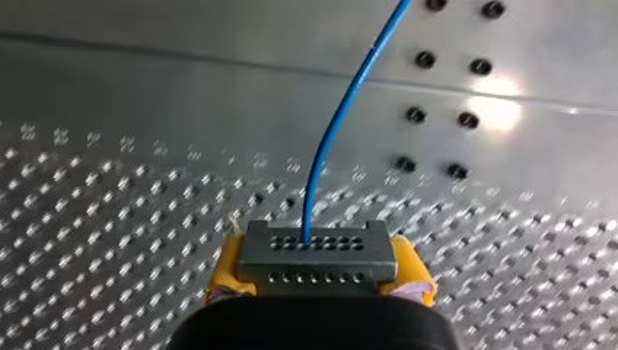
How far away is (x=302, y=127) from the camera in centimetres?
25.6

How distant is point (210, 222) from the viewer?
0.905 feet

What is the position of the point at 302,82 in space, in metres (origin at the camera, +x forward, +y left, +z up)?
(0.249, 0.005, 0.059)

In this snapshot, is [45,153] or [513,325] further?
[513,325]

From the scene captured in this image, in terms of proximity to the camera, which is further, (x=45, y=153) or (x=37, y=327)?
(x=37, y=327)

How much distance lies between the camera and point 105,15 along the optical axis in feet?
0.80

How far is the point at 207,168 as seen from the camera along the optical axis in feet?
0.87

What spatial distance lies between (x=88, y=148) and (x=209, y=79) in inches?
3.39

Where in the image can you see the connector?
[317, 253]

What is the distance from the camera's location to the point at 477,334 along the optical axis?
0.29 m

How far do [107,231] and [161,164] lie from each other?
5.9 cm

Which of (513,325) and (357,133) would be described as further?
(513,325)

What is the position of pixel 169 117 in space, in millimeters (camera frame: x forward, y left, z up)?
(258, 83, 41)

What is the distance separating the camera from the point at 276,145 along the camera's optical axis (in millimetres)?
260

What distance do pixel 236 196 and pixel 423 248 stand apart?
12.1 cm

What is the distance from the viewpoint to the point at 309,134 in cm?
25.7

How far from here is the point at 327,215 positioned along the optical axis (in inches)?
10.68

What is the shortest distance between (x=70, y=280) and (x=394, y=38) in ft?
0.84
